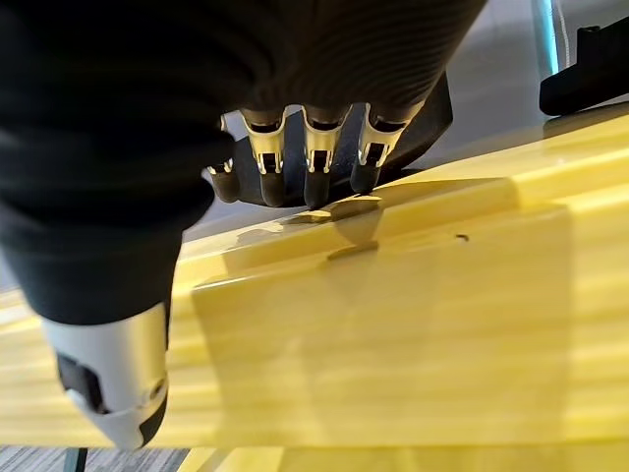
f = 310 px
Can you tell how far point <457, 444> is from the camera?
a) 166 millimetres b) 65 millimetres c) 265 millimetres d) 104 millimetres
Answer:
d)
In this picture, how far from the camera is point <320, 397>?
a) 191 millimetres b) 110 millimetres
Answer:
b)
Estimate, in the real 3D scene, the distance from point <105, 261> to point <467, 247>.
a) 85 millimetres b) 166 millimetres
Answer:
a)
